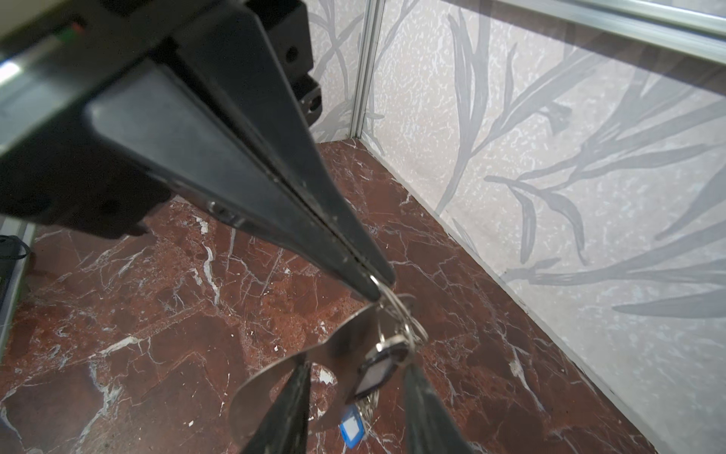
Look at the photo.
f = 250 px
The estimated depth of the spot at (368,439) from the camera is 0.31 metres.
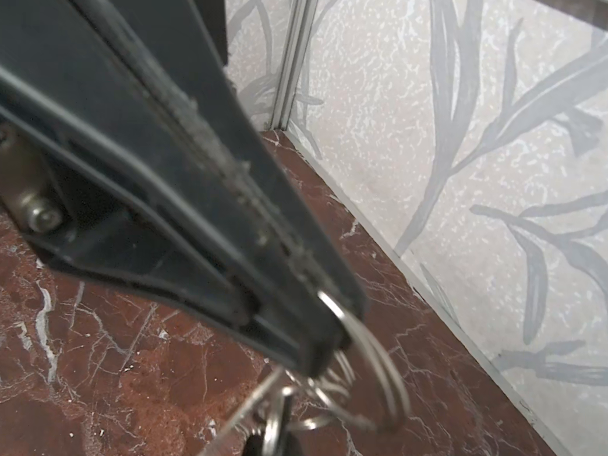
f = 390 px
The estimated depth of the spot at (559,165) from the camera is 0.46 metres.
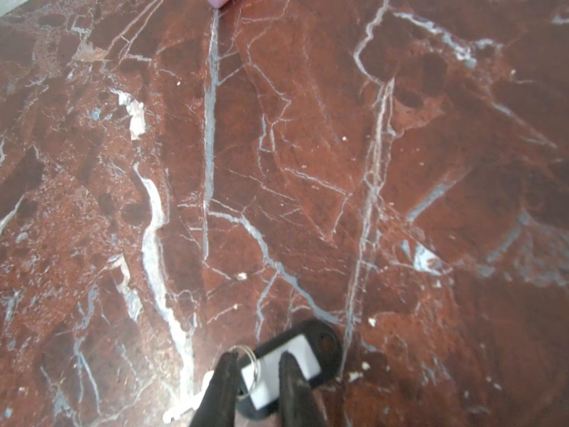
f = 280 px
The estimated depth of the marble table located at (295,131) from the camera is 0.15 metres.
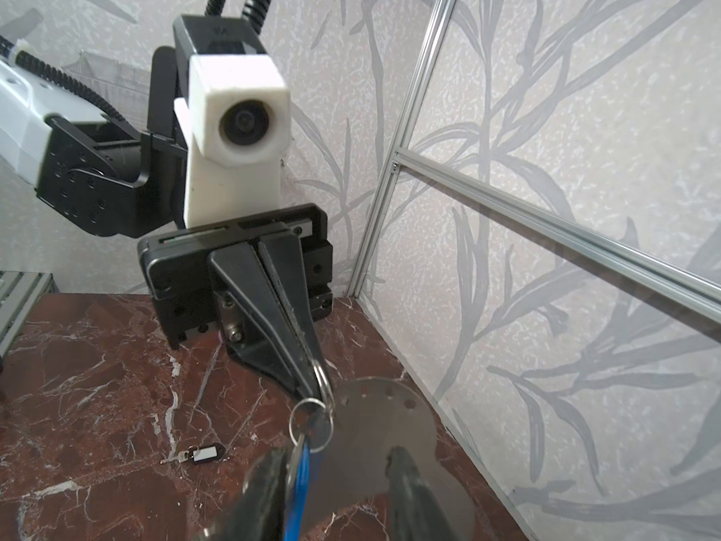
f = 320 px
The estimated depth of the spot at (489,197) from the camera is 0.59 metres.
